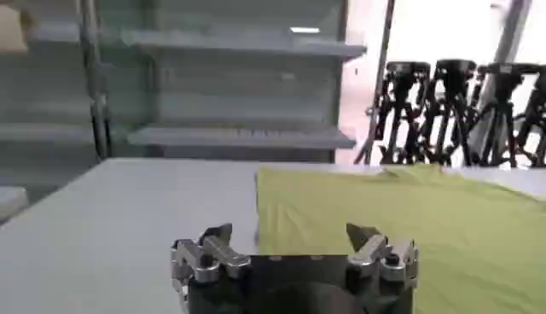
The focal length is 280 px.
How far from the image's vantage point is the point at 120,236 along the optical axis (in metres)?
0.35

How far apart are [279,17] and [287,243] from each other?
129.3 cm

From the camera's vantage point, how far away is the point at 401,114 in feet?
4.21

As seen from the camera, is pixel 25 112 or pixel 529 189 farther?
pixel 25 112

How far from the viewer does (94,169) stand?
0.56 metres

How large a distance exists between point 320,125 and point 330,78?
0.849 feet

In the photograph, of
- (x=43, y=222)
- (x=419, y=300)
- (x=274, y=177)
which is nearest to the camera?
(x=419, y=300)

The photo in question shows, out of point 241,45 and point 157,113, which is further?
point 157,113

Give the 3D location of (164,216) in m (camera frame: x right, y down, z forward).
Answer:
(-0.158, 0.081, 0.406)

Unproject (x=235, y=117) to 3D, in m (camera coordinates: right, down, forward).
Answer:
(-0.199, -0.221, 1.444)

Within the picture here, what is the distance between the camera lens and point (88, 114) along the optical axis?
1.38 m

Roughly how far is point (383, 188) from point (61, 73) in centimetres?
153.5

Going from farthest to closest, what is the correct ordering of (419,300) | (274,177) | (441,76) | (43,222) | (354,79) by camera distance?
(354,79) → (441,76) → (274,177) → (43,222) → (419,300)

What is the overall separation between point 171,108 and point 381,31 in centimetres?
118.5

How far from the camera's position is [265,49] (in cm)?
103.1

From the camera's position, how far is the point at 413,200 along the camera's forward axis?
1.632ft

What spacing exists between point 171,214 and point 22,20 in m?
1.05

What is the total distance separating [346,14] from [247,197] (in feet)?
4.24

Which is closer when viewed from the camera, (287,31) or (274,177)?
(274,177)

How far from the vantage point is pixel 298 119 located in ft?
4.85

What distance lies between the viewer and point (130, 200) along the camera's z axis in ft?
1.46

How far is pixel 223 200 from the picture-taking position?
463 mm

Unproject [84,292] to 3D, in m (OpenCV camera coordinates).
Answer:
(-0.180, 0.125, 0.265)
